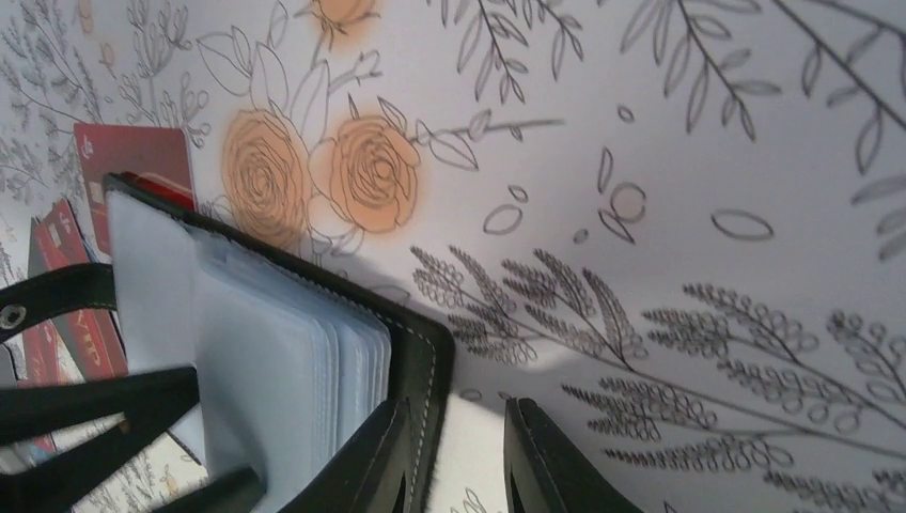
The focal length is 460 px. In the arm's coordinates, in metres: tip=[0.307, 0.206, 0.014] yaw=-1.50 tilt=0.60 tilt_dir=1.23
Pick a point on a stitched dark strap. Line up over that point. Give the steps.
Stitched dark strap: at (71, 289)
Spot straight below the gripper: (482, 408)
Error right in the image ~ -0.169 m
Error up in the image ~ 0.009 m
Image right, in the arm's axes = (cos(yaw), sin(yaw)) = (cos(-1.50), sin(-1.50)) = (0.071, -0.997)
Image up, in the arm's axes = (-sin(yaw), cos(yaw)) = (0.997, 0.071)
Move = error right * image right + error up * image up = -0.169 * (0.071, -0.997) + 0.009 * (0.997, 0.071) = (-0.003, 0.169) m
New position = tip + move = (0.307, 0.206) + (-0.003, 0.169) = (0.304, 0.375) m
Length of the move = sqrt((-0.003)**2 + 0.169**2) = 0.169 m
Lined up already (within 0.02 m)? 0.169 >= 0.02, so no
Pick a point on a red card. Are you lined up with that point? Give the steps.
Red card: at (140, 150)
Spot straight below the gripper: (482, 408)
Error right in the image ~ -0.136 m
Error up in the image ~ 0.060 m
Image right, in the arm's axes = (cos(yaw), sin(yaw)) = (cos(-1.50), sin(-1.50)) = (0.071, -0.997)
Image up, in the arm's axes = (-sin(yaw), cos(yaw)) = (0.997, 0.071)
Move = error right * image right + error up * image up = -0.136 * (0.071, -0.997) + 0.060 * (0.997, 0.071) = (0.050, 0.140) m
New position = tip + move = (0.307, 0.206) + (0.050, 0.140) = (0.357, 0.346) m
Length of the move = sqrt(0.050**2 + 0.140**2) = 0.149 m
Lined up (within 0.02 m)? 0.149 >= 0.02, so no
